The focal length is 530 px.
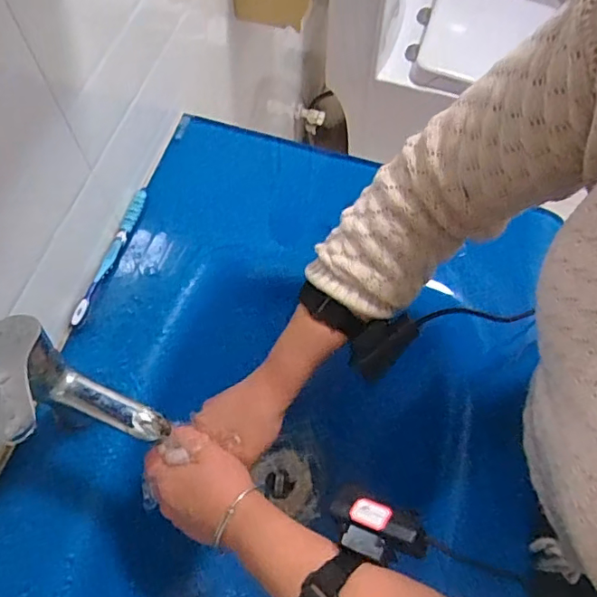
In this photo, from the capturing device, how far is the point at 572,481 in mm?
283

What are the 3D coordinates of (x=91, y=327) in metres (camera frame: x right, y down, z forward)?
(-0.222, 0.032, 0.571)

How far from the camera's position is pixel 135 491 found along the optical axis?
0.532 metres

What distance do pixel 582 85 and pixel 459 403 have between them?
401 mm

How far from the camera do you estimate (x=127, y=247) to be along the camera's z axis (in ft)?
2.018

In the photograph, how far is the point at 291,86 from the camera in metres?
1.380

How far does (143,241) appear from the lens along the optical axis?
622mm

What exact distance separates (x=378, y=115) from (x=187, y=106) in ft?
1.566

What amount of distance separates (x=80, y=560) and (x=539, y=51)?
21.78 inches

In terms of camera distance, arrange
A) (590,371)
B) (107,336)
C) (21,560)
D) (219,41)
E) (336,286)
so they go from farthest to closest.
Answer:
(219,41), (107,336), (21,560), (336,286), (590,371)

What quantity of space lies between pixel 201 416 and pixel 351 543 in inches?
6.95

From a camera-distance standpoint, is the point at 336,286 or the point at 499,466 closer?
the point at 336,286

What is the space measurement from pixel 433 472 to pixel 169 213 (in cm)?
43.4

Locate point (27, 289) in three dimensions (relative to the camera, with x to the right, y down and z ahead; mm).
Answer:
(-246, -9, 482)

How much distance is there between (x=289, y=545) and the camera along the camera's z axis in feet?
1.270

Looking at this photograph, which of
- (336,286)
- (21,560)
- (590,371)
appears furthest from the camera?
(21,560)

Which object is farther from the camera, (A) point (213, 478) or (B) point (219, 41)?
(B) point (219, 41)

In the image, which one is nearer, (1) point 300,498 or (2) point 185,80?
(1) point 300,498

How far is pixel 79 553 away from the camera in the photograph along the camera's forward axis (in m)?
0.498

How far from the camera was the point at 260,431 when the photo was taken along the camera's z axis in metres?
0.468

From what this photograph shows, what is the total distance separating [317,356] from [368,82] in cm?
100.8

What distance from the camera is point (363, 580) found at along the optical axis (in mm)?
351

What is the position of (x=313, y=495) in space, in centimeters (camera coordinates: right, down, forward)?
(1.8, 23.7, 63.8)
